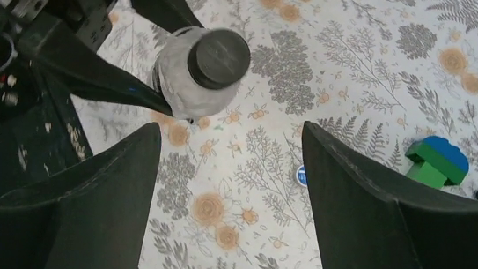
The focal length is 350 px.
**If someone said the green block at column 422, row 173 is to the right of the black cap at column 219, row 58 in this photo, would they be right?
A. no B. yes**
B

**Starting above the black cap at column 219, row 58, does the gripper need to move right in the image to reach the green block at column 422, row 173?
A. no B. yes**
B

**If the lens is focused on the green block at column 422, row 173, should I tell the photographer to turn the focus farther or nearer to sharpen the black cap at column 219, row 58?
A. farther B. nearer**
B

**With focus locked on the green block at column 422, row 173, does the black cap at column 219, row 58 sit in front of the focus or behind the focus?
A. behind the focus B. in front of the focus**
B

